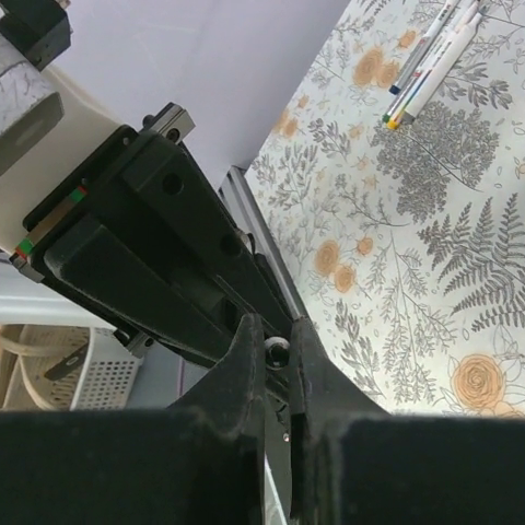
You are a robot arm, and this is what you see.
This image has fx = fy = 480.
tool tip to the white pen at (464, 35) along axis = 34.1cm
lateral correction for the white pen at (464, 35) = right
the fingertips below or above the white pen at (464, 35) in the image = below
